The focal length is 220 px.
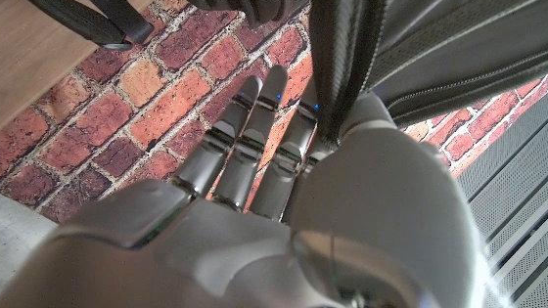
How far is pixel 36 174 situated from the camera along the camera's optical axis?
1.460ft

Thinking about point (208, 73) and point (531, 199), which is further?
point (531, 199)

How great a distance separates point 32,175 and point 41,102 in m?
0.140

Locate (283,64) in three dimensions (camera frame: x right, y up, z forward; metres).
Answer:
(0.023, 0.193, 0.515)

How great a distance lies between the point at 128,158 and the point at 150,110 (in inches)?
4.39

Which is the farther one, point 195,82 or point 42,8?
point 195,82

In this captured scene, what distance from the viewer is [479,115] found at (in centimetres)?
66.8

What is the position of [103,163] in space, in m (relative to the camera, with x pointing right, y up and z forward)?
(-0.367, -0.021, 0.477)

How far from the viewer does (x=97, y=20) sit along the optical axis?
0.227m

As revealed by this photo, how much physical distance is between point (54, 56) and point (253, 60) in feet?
1.108

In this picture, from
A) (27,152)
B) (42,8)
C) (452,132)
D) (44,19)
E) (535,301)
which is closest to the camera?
(42,8)

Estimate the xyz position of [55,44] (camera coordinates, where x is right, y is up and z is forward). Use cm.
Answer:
(-32.4, 14.9, 33.6)

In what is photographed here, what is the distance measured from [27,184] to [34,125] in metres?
0.116

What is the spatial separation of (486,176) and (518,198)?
0.165 metres

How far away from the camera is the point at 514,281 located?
1.016 metres

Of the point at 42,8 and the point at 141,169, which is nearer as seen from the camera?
the point at 42,8

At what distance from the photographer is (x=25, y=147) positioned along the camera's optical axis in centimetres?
42.8

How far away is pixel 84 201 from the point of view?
48.8 centimetres

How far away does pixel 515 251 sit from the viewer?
1057mm

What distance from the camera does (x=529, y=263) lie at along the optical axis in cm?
102.3

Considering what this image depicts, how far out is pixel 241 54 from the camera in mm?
492

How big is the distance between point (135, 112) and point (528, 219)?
1.787 meters

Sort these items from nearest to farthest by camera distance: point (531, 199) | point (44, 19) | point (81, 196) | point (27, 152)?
point (44, 19), point (27, 152), point (81, 196), point (531, 199)
